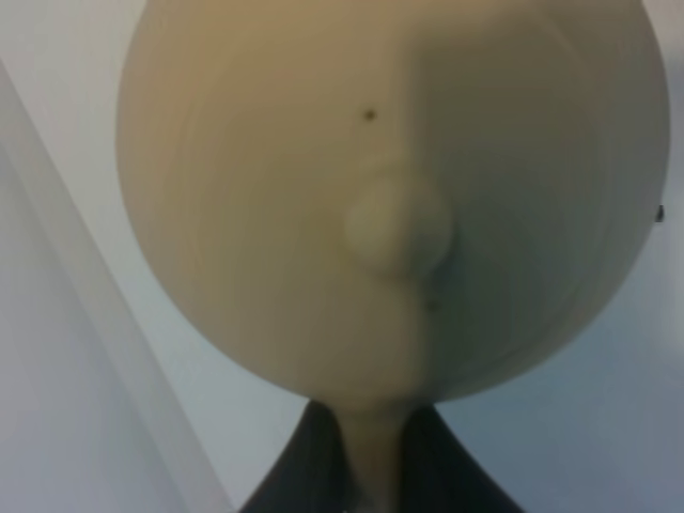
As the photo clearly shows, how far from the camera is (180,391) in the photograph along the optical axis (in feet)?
1.112

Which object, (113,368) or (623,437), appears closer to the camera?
(623,437)

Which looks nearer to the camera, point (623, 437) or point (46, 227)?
point (623, 437)

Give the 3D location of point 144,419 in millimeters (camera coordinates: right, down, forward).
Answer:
(-105, 88, 350)

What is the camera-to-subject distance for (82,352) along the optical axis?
34.8cm

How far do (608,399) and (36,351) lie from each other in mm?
273

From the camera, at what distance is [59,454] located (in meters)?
0.333

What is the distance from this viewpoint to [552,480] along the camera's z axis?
253 millimetres

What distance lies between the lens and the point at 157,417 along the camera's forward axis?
35.0 centimetres

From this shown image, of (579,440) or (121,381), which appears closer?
(579,440)

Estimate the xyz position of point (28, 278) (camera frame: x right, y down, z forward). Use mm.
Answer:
(-162, 13, 341)

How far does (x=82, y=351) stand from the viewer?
0.348m

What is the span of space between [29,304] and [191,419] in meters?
0.103

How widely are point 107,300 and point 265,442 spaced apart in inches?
4.48

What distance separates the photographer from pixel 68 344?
1.134ft

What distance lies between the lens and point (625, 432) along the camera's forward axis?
238 mm

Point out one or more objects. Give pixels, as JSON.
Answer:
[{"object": "teapot", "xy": [385, 192]}]

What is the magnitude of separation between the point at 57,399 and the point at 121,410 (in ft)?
0.106
